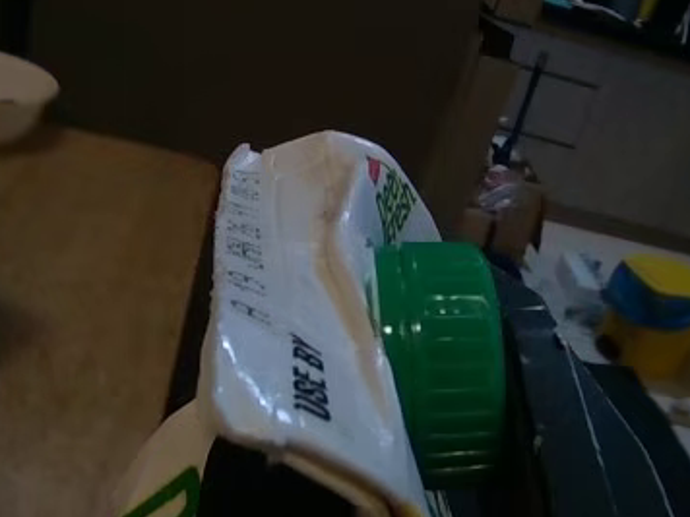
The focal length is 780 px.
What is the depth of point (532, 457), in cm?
6.9
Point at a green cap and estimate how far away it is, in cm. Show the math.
Location: (442, 355)
Edge pixels: (431, 242), (458, 486)
Span in pixels = sqrt((458 - 431)**2 + (486 - 242)**2) = 245 px
Actual span ~ 2.5 cm
Depth = focal length * actual span / span in pixels = 780 * 2.5 / 245 = 8.0 cm
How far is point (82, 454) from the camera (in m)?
0.33
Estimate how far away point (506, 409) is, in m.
0.08
